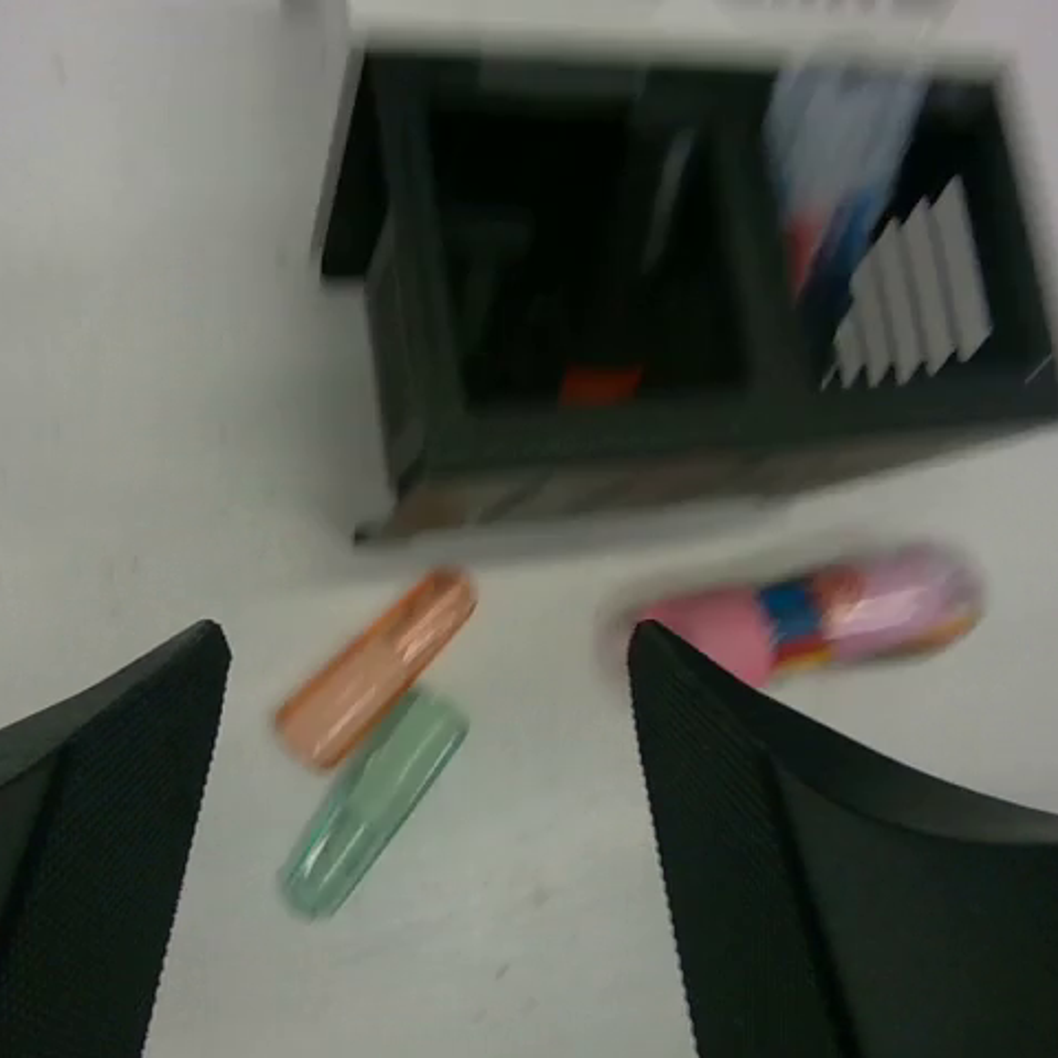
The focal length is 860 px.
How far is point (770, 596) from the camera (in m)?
0.293
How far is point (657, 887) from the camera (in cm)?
31.3
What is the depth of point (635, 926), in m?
0.310
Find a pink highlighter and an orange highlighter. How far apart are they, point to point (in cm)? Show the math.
Pink highlighter: at (909, 600), depth ~ 30.0 cm
Orange highlighter: at (327, 717), depth ~ 27.9 cm
Difference in the image plane ~ 20.4 cm
Depth difference = 30.0 - 27.9 = 2.1 cm
Total distance = sqrt(difference in the image plane**2 + depth difference**2) = sqrt(20.4**2 + 2.1**2) = 20.5 cm
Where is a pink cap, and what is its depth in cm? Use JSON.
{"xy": [724, 622], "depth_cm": 28.6}
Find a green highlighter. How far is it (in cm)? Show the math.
Pixel: (380, 787)
Edge pixels: (291, 907), (444, 700)
Size in pixels = sqrt((444 - 291)**2 + (907 - 700)**2) = 257 px
Actual size ~ 8.5 cm
Distance from the camera = focal length * actual size / size in pixels = 860 * 8.5 / 257 = 28.4 cm
